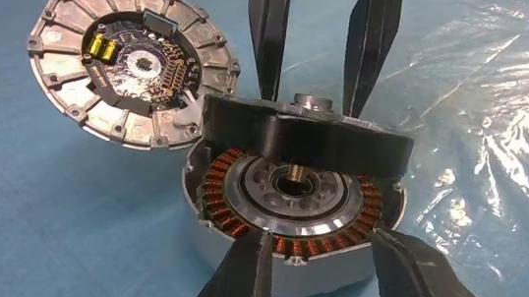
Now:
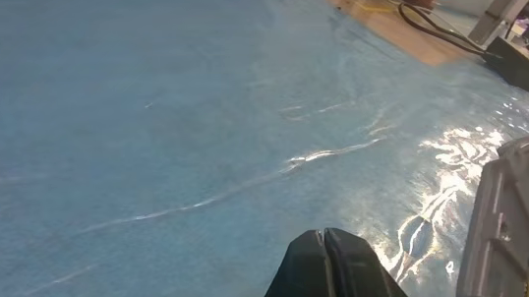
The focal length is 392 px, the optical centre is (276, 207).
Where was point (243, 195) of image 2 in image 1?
hidden
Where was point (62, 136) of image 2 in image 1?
hidden
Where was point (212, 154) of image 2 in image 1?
hidden
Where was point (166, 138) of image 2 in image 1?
hidden
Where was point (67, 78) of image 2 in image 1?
hidden
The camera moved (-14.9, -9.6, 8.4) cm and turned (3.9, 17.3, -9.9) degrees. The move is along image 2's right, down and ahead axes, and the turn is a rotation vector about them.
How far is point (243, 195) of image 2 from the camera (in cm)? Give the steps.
Same point in image 1: hidden, so can't triangulate
Depth by eye ≈ 16.7 cm
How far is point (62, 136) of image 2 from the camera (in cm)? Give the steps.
Same point in image 1: hidden, so can't triangulate
Depth by eye ≈ 15.0 cm
